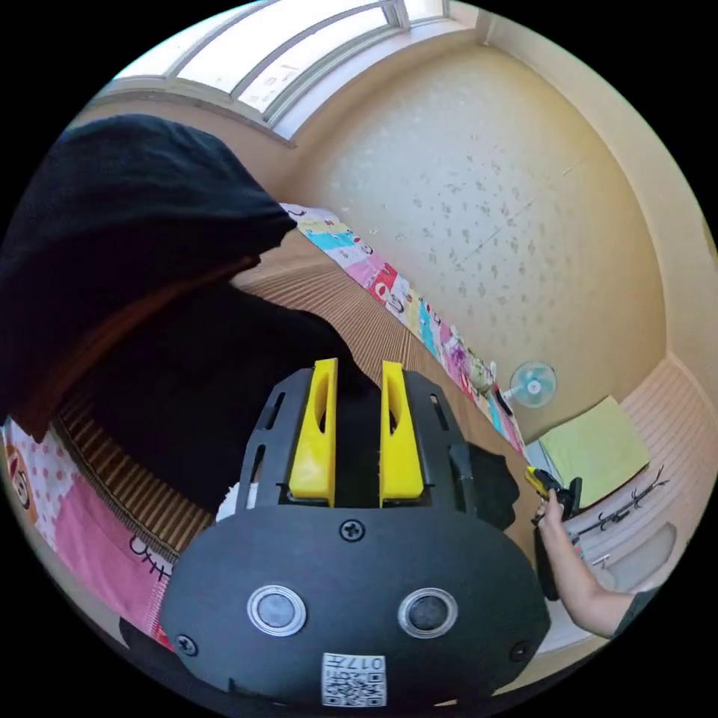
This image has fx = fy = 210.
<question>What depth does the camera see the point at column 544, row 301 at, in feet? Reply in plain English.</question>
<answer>It's about 3.8 ft away.</answer>
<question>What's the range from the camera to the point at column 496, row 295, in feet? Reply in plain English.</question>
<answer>Roughly 4.1 ft.</answer>
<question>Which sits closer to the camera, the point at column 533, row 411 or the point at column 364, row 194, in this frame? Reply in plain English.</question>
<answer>Looks like the point at column 364, row 194.</answer>
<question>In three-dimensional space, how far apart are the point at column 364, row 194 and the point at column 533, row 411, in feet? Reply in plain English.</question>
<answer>About 7.6 ft apart.</answer>
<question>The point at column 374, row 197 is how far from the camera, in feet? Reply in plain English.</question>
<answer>Maybe 3.7 ft.</answer>
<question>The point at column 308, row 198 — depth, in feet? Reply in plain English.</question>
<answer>That's 4.0 ft.</answer>
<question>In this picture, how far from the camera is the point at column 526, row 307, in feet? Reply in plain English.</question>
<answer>Around 4.0 ft.</answer>
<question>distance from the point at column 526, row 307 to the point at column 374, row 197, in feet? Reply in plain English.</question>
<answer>Just about 4.3 ft.</answer>
